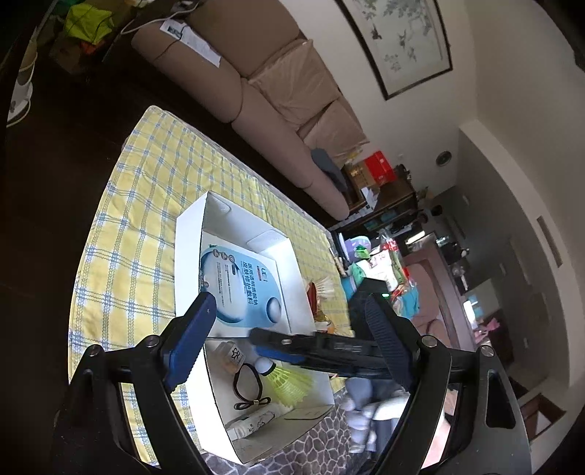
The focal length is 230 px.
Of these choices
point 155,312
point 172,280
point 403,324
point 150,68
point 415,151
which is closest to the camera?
point 403,324

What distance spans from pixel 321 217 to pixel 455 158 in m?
2.823

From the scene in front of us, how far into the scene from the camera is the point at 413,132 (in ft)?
7.151

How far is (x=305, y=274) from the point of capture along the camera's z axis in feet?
1.865

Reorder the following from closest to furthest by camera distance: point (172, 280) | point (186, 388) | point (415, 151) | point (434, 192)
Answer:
point (186, 388) < point (172, 280) < point (415, 151) < point (434, 192)

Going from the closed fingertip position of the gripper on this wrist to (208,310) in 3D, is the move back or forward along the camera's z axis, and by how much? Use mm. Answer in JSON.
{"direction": "back", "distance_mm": 28}

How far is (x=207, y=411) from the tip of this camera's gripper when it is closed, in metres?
0.133

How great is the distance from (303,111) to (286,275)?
1.356m

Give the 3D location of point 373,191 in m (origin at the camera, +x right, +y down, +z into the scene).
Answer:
(0.933, -0.506, 2.365)

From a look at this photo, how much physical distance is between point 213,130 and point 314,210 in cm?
91.3

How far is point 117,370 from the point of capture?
0.052 m

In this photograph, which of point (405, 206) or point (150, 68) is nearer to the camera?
point (150, 68)

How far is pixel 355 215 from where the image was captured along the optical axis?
240.7cm

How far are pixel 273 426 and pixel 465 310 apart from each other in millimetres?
2423

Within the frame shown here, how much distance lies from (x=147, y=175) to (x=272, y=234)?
216 mm

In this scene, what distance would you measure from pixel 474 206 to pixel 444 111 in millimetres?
1855

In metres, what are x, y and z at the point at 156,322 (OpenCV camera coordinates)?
(-0.139, 0.089, 0.192)

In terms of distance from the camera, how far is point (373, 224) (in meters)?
2.959

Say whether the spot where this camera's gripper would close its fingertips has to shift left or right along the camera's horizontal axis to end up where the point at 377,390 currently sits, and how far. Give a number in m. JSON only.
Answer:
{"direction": "right", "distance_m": 0.086}

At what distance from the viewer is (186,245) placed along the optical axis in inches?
9.15

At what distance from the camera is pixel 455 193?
333.6 centimetres

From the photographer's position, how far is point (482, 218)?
2.738 meters

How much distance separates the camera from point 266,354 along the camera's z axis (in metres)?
0.195

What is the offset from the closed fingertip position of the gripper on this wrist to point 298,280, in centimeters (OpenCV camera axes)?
(1.4, 3.7, 23.6)

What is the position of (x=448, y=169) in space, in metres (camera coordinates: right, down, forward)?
(2.603, -1.107, 2.925)

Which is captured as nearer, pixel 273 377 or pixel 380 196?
pixel 273 377

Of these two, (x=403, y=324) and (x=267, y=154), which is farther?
(x=267, y=154)
